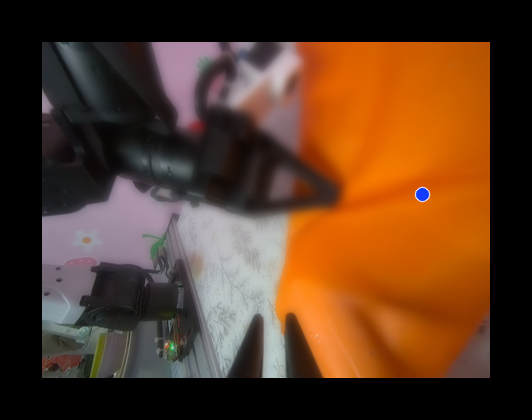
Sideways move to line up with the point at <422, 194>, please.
3.0 in to the right
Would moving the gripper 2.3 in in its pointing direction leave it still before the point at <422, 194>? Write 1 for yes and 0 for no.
0
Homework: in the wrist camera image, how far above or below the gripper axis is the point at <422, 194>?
2.0 in up
